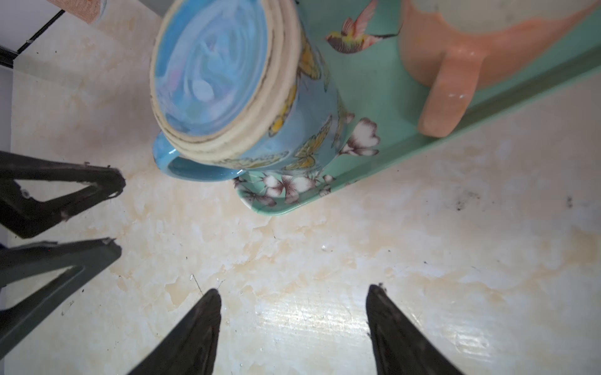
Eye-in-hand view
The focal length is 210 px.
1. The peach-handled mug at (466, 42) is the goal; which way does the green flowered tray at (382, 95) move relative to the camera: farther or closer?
closer
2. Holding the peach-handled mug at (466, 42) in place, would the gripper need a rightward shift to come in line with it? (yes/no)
yes
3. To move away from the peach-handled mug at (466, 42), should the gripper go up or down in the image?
down
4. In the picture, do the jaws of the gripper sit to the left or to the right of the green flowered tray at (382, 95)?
left
